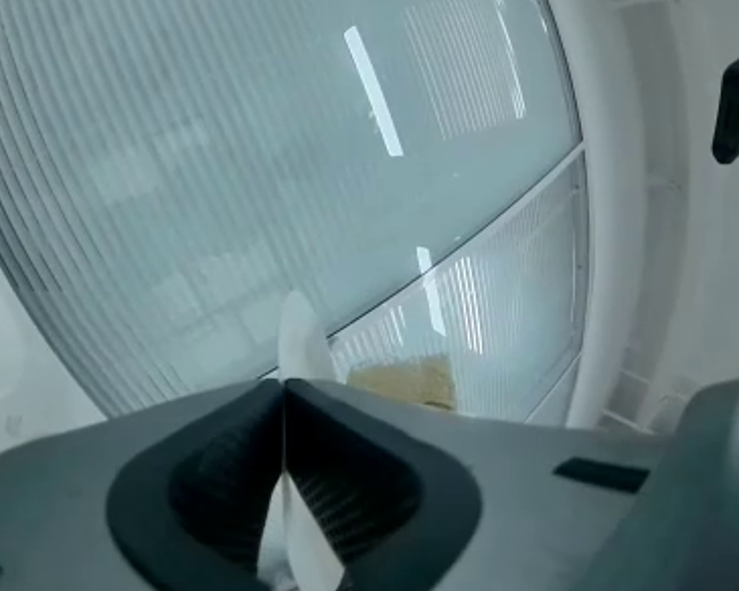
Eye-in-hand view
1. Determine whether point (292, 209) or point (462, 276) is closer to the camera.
point (292, 209)
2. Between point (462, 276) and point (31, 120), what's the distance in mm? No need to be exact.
925
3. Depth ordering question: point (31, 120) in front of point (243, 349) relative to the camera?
Yes.
